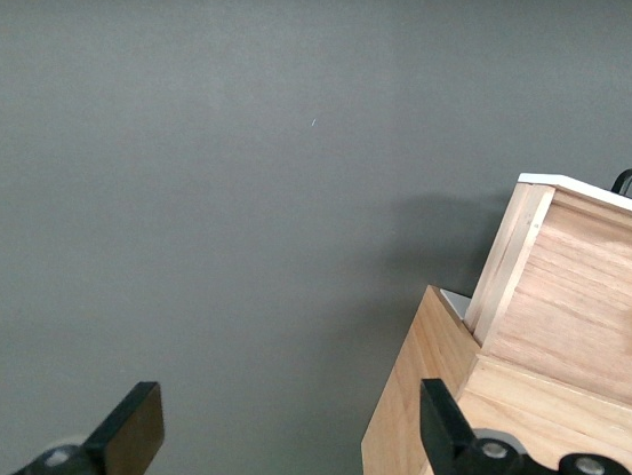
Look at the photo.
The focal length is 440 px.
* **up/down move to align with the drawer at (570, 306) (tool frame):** 0.030 m down
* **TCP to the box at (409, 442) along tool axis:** 0.288 m
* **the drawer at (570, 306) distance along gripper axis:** 0.290 m
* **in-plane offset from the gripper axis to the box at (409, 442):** 0.103 m right, 0.175 m down
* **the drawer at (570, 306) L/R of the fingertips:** right
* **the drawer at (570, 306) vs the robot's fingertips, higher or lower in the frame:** higher
